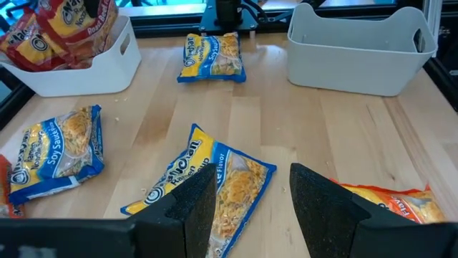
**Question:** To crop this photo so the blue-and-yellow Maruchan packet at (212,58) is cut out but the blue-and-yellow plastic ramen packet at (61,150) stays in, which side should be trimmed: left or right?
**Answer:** Right.

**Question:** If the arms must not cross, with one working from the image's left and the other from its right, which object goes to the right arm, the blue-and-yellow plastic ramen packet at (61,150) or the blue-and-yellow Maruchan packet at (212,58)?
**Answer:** The blue-and-yellow Maruchan packet.

